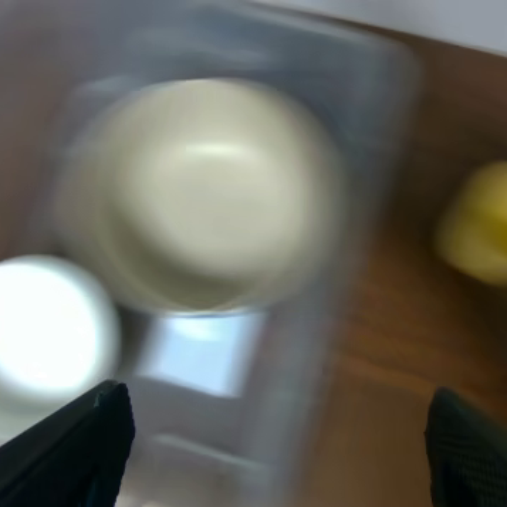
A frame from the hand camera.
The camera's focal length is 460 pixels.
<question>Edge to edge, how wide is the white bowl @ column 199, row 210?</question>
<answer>Just about 0.252 meters.</answer>
